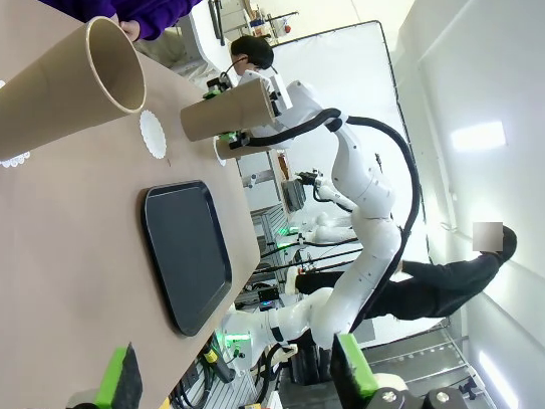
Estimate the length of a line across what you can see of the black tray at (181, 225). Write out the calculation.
Real size ≈ 26.2 cm
Edges: (169, 185), (207, 317)
Size in pixels = √((207 − 169)² + (317 − 185)²) = 137 px
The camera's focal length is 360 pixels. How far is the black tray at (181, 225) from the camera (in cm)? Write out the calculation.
Distance = focal length × real size ÷ size in pixels = 360 × 26.2 ÷ 137 = 68.8 cm
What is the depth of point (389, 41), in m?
3.678
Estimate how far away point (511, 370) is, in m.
2.384
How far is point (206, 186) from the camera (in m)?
0.866
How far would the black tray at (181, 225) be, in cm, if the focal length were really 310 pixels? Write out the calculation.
Distance = focal length × real size ÷ size in pixels = 310 × 26.2 ÷ 137 = 59.3 cm
